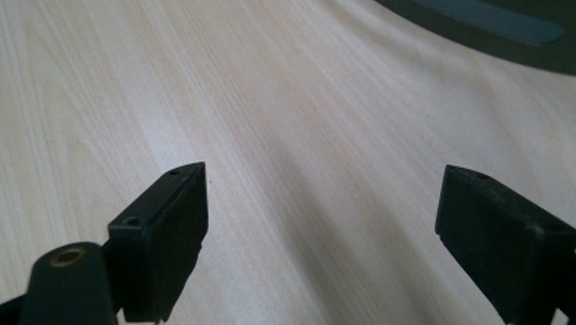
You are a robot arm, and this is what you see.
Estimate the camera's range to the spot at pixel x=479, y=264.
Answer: The spot at pixel x=479, y=264 sits about 7.8 cm away.
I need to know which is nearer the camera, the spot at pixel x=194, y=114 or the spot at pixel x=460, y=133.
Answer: The spot at pixel x=460, y=133 is closest.
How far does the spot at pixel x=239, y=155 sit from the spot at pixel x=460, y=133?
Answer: Straight line: 9.8 cm.
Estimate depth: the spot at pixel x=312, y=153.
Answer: Around 14.5 cm.
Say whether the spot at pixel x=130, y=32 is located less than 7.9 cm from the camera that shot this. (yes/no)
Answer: no
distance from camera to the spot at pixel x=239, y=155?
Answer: Estimated at 15.1 cm.
